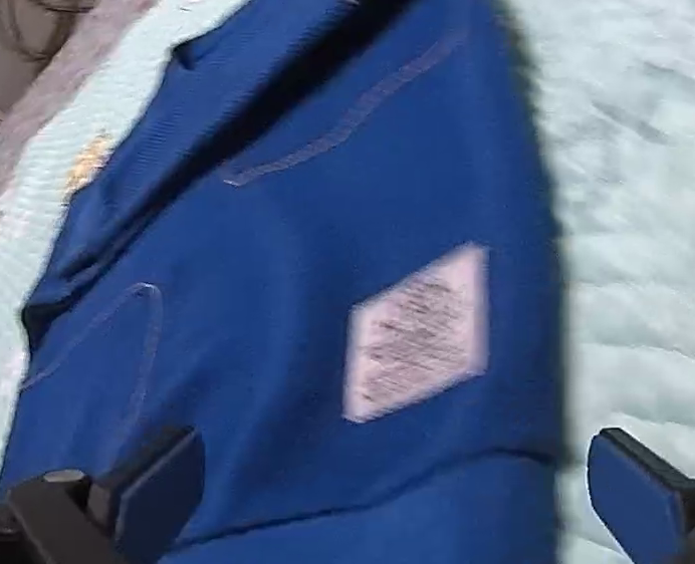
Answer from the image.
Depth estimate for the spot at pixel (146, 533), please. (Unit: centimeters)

10.6 centimeters.

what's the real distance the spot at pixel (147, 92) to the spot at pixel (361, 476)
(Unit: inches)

23.1 inches.

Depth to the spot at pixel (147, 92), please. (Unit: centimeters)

71.1 centimeters.

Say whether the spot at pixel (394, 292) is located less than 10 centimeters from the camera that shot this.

No.

